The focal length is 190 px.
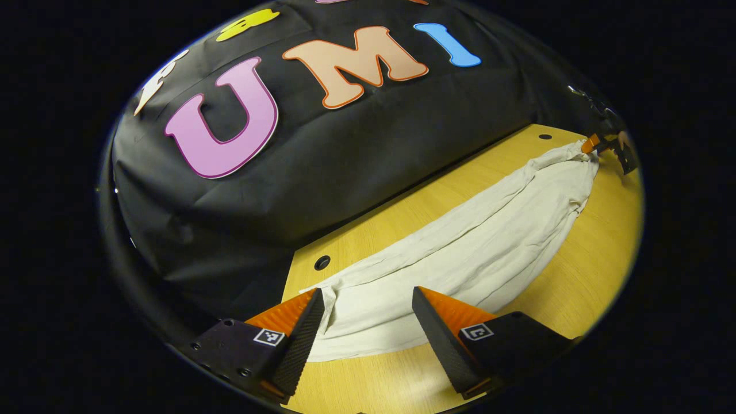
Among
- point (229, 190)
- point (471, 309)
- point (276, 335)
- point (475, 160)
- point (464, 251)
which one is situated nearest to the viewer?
point (276, 335)

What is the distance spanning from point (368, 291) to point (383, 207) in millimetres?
280

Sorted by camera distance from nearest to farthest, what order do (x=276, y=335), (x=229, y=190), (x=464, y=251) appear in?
1. (x=276, y=335)
2. (x=464, y=251)
3. (x=229, y=190)

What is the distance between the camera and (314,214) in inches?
18.12

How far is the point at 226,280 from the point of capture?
419 mm

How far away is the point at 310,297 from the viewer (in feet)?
0.391

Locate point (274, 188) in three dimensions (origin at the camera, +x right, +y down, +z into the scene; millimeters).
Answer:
(-218, -58, 389)

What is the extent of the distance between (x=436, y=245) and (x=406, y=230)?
0.100 m

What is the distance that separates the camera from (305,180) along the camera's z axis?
0.397 m

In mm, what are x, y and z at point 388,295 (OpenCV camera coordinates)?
(33, 151, 258)

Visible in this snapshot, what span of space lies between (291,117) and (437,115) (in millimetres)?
332

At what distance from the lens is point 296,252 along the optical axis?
547 mm

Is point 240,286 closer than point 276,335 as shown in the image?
No

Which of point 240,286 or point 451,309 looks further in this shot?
point 240,286

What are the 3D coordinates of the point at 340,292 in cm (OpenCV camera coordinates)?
(-5.2, 17.5, 31.5)

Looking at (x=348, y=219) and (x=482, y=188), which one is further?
(x=348, y=219)

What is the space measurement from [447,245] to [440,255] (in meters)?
0.025

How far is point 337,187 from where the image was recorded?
0.426 m

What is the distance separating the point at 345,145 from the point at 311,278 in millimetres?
359

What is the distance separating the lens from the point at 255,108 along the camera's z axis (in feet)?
0.917

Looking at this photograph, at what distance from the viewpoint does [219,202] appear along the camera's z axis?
1.175 feet

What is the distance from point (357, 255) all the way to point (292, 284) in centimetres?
20.8

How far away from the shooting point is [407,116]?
356mm
